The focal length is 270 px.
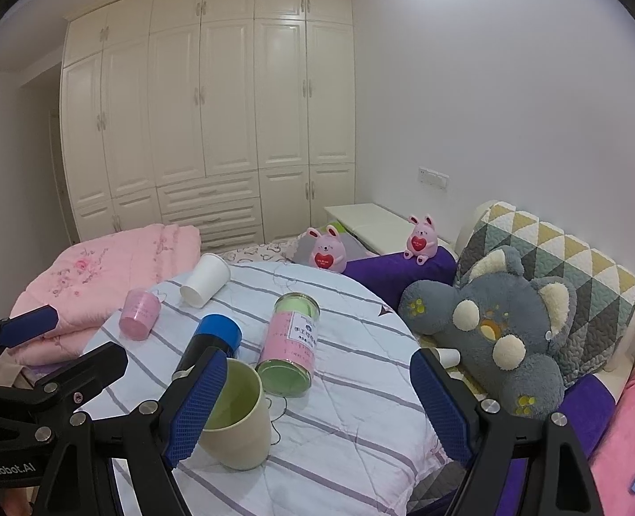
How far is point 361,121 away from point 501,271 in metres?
1.66

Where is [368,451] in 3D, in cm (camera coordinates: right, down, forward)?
(5.2, 19.1, 22.0)

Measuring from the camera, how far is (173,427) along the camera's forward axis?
0.06m

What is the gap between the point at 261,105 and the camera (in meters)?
1.74

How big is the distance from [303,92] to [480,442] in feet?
7.13

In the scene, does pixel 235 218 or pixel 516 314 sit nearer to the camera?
pixel 516 314

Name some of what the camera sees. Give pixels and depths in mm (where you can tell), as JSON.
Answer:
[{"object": "cup", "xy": [238, 424], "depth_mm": 160}, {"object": "big grey plush bear", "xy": [495, 327], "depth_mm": 602}, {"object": "triangle-patterned quilted cushion", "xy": [580, 259]}]

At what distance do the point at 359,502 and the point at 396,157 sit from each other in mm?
1732

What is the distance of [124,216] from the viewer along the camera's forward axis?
1699 mm

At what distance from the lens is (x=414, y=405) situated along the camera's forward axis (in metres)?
0.27

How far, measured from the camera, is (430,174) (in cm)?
134.7

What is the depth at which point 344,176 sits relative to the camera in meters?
2.17

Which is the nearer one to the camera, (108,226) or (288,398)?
(288,398)

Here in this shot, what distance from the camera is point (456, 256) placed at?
945 mm

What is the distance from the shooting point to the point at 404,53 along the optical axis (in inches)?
48.88

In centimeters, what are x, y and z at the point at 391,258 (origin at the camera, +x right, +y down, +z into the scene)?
(25.0, 0.0, 90.7)

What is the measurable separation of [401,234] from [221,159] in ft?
4.41

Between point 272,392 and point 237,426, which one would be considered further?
point 272,392
